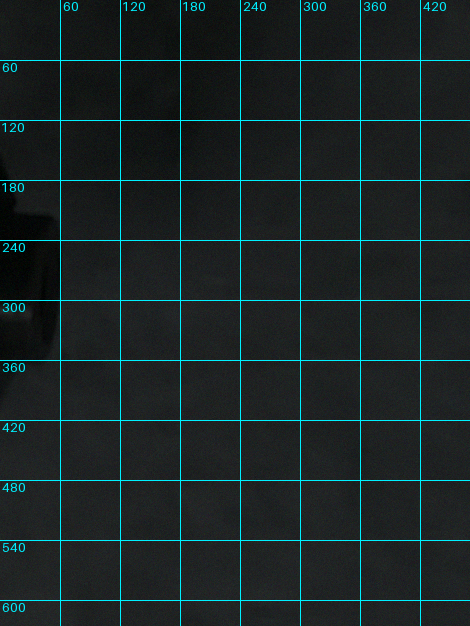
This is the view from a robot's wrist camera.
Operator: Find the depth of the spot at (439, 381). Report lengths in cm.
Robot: 15.2cm
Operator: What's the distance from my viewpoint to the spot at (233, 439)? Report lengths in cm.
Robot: 15.3cm
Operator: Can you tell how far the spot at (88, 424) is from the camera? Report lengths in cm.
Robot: 15.4cm
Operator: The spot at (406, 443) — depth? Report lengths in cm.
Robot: 15.2cm
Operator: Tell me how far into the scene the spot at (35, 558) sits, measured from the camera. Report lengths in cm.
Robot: 15.4cm
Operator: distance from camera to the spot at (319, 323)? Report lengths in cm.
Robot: 15.3cm
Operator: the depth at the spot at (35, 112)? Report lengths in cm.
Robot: 15.4cm
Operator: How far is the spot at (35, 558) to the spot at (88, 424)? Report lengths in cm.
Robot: 2.4cm
